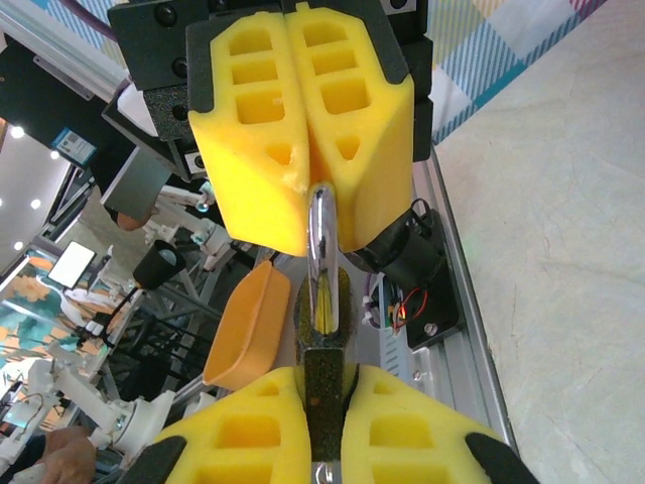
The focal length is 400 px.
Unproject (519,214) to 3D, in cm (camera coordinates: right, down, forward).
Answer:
(21.4, -3.1, 41.8)

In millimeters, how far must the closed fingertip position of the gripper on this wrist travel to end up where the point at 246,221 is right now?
44

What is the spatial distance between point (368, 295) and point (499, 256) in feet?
0.646

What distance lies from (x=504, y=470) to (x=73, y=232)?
12.750 ft

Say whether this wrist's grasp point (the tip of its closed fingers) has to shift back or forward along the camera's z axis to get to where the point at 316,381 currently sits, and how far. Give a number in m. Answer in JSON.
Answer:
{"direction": "back", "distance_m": 0.020}

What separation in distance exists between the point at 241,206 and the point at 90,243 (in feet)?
12.229

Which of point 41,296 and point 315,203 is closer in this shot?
point 315,203

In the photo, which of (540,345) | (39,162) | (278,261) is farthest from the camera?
(39,162)

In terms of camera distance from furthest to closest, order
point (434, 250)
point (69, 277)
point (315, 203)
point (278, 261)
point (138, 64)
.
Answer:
point (69, 277) > point (278, 261) > point (434, 250) > point (138, 64) > point (315, 203)

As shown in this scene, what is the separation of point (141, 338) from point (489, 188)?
10.863 feet

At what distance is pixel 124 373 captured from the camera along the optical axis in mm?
3164

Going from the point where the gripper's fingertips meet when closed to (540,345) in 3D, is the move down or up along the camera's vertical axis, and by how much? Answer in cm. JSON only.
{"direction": "down", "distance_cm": 4.8}

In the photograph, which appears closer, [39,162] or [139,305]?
[139,305]

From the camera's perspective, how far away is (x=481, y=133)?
22.08 inches

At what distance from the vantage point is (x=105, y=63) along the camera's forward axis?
68.2 centimetres

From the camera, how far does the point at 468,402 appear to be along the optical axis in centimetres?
34.6

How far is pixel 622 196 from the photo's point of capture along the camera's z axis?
336mm

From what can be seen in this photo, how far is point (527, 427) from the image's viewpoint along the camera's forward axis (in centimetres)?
29.5

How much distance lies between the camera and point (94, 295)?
3.272 metres

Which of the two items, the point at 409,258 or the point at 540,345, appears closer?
the point at 540,345

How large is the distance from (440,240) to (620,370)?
0.813ft

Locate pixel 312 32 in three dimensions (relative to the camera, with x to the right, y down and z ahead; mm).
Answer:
(-1, -54, 100)

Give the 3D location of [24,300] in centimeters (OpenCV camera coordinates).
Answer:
(-256.3, 50.3, 342.9)

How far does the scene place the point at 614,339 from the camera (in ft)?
0.920

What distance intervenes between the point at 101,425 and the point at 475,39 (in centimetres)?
103.8

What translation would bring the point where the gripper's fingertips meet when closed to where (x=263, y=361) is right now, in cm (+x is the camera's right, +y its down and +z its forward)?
(-9.1, 16.1, 56.3)

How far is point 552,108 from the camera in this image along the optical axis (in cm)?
46.8
